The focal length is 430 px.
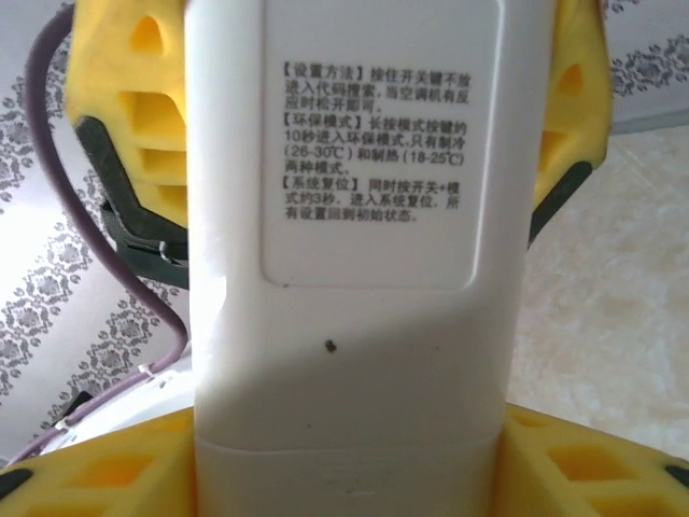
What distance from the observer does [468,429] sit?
71mm

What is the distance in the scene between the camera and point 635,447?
0.07m

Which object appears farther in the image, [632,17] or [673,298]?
[632,17]

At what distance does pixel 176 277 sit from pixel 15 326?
607 millimetres

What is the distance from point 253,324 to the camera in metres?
0.06

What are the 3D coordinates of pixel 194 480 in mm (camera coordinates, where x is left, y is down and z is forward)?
(27, 39, 75)

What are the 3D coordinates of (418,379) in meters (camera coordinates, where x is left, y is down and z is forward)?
(-0.012, 0.018, 0.067)

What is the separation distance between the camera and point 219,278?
63 mm

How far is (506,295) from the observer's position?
6.7 cm

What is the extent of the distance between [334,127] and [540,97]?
0.03m

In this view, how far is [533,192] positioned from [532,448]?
41mm

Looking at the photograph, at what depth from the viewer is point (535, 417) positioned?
0.08 meters

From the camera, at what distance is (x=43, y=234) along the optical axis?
0.63m

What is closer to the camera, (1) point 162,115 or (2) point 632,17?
(1) point 162,115

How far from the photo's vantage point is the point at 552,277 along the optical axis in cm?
62.2

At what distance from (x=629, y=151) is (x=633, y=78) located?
0.337 ft

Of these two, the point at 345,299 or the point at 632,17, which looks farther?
the point at 632,17
